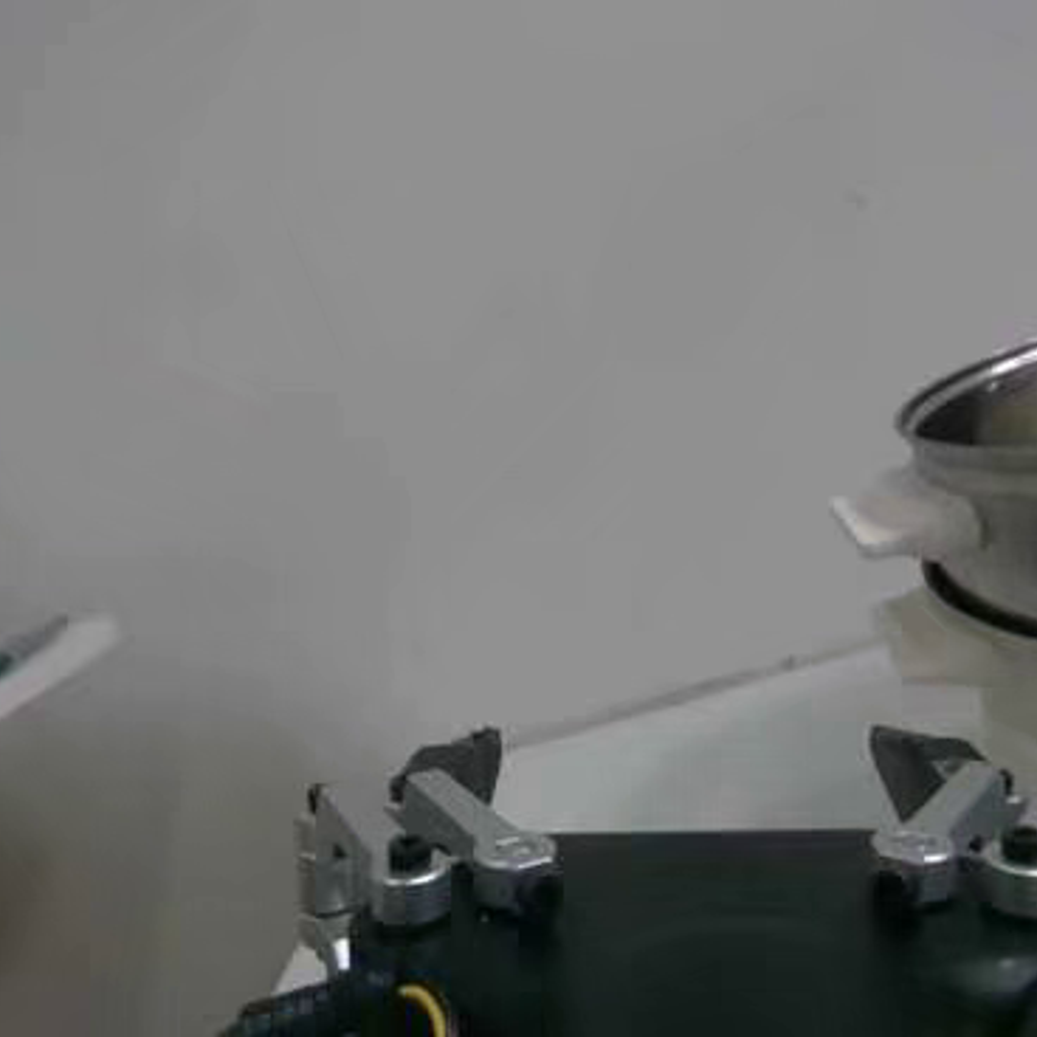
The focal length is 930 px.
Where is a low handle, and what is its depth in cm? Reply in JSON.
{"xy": [903, 517], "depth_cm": 37.2}
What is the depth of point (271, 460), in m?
0.71
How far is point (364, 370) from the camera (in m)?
0.70
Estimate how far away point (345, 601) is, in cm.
73.6
